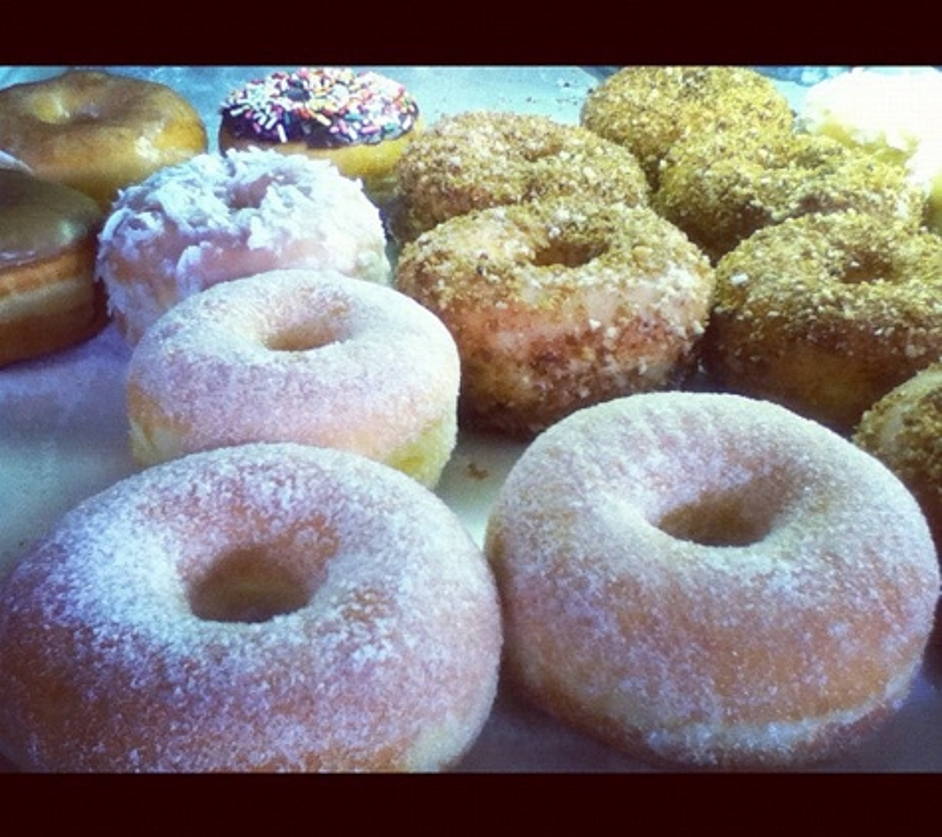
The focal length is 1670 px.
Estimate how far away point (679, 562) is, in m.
0.306
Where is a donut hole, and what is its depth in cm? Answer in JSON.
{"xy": [248, 588], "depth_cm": 32.0}
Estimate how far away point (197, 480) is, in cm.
32.1
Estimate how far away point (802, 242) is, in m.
0.417
